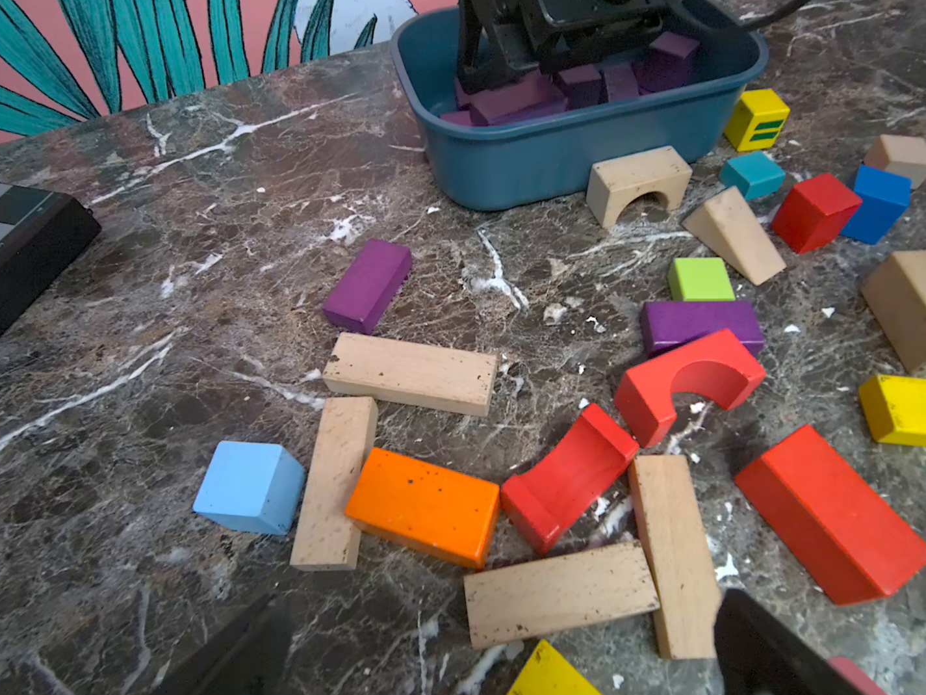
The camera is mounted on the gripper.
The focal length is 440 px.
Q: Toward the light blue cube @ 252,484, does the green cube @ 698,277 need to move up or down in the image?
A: down
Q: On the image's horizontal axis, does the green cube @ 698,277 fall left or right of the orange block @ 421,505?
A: right
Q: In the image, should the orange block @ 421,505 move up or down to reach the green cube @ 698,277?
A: up
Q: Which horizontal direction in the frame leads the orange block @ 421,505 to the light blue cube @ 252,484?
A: left
